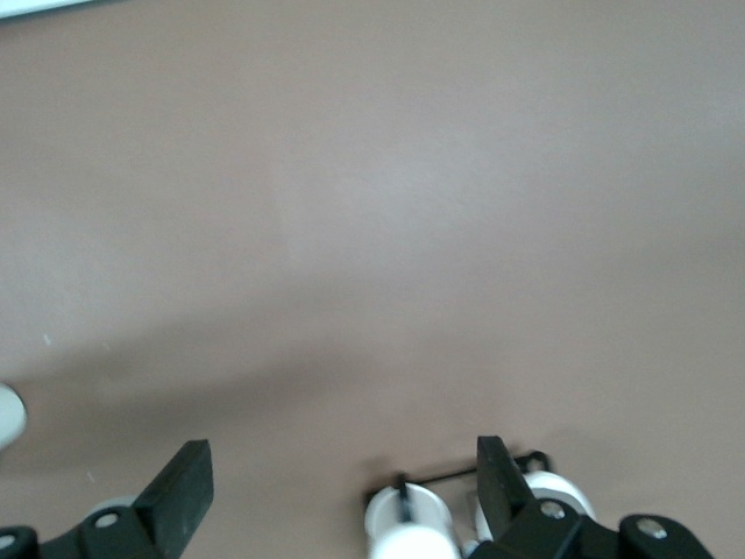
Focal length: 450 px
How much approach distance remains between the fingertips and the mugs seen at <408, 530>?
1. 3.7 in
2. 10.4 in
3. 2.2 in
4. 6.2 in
2.
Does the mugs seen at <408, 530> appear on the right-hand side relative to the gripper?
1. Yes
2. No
1.
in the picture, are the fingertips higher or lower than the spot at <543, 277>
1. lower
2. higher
1.
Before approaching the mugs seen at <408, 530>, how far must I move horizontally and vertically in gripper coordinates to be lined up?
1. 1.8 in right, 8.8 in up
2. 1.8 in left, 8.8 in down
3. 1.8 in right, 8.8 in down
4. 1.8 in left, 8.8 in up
3.
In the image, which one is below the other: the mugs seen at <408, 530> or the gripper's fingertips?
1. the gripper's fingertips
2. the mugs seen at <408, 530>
2.
